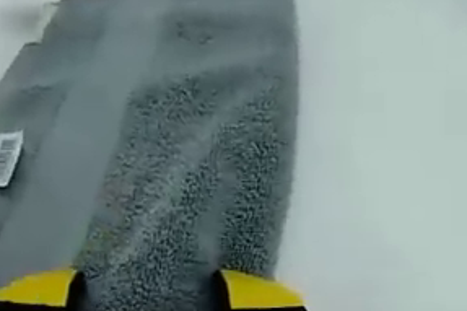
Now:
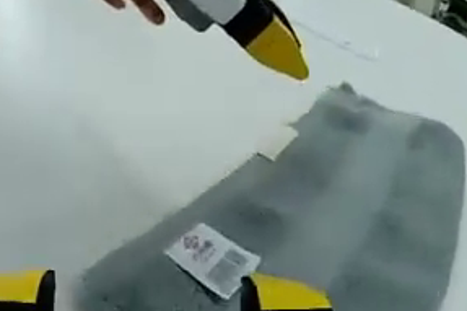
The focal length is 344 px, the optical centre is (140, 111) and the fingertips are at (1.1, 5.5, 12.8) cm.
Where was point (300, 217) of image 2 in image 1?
[81, 74]
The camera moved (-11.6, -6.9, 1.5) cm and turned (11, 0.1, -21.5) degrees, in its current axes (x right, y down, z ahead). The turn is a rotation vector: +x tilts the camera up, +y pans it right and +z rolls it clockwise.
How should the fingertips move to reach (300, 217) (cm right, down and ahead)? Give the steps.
Match in image 1: (81, 74)
Lens distortion: too large to triangulate
Estimated depth ≈ 19.0 cm
Right of the camera ≈ 9.9 cm
Down from the camera ≈ 6.6 cm
Offset = (right, down, depth) - fingertips = (9.9, 6.6, 19.0) - (1.1, 5.5, 12.8) = (8.8, 1.1, 6.2) cm
Between the fingers? no
